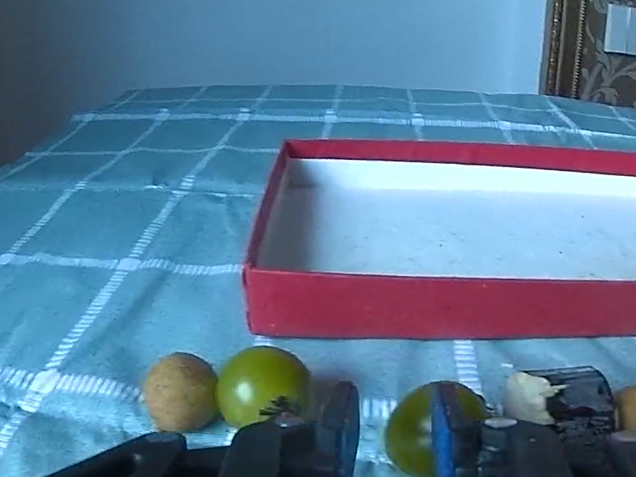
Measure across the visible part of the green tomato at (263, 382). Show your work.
Real span: about 3.3 cm
Edges: (216, 393), (309, 372)
Apparent span = sqrt((309 - 216)^2 + (393 - 372)^2) = 95 px
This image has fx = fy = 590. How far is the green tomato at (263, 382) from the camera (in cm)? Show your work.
Depth = focal length * real span / apparent span = 590 * 3.3 / 95 = 20.5 cm
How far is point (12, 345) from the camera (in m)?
0.231
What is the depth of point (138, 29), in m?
0.807
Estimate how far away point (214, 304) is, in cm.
28.1
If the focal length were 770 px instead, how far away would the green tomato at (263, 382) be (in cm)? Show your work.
Depth = focal length * real span / apparent span = 770 * 3.3 / 95 = 26.7 cm
